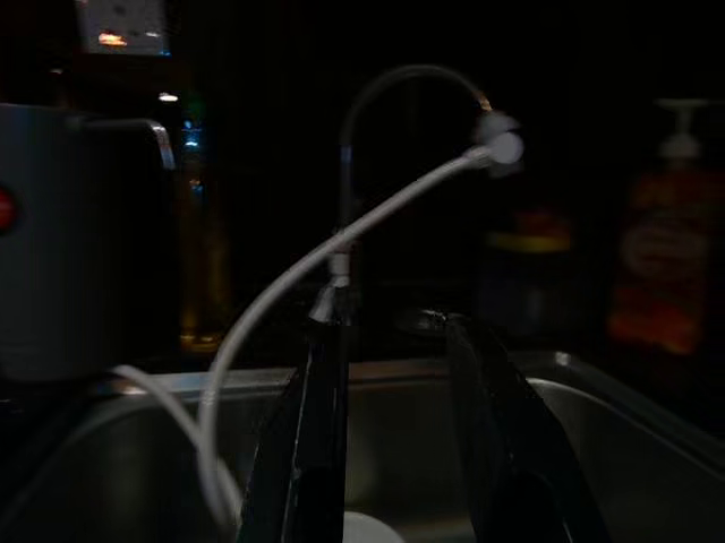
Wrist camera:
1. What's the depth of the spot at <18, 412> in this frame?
Roughly 35.8 centimeters.
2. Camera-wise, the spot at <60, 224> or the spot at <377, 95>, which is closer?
The spot at <60, 224>.
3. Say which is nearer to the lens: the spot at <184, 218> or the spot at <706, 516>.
The spot at <706, 516>.
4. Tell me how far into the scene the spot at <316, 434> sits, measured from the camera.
Roughly 6.8 centimeters.
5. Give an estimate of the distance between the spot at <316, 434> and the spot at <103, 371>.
Roughly 44.3 centimeters.
